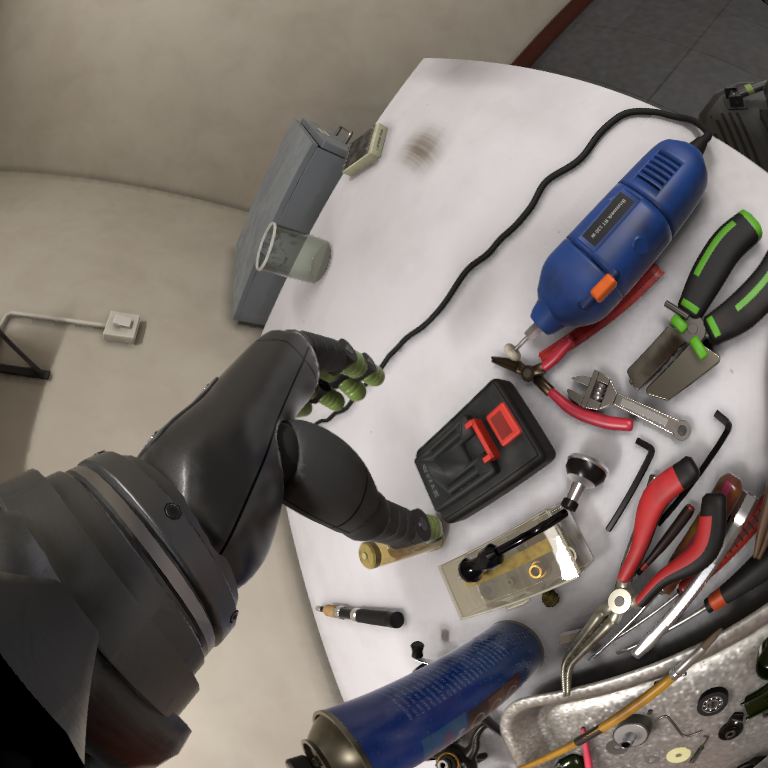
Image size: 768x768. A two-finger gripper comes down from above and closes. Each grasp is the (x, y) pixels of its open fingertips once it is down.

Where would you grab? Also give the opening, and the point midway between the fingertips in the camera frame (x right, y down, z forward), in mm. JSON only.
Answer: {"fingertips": [[357, 599], [364, 626]], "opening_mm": 38, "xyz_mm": [-29, 290, 351]}

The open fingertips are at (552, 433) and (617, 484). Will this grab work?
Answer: No

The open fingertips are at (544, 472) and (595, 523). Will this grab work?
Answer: Yes

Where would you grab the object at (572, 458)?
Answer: [[511, 501], [552, 565]]

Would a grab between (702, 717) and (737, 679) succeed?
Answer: Yes

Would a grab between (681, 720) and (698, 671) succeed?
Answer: No

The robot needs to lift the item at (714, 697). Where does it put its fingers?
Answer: [[699, 723], [728, 668]]

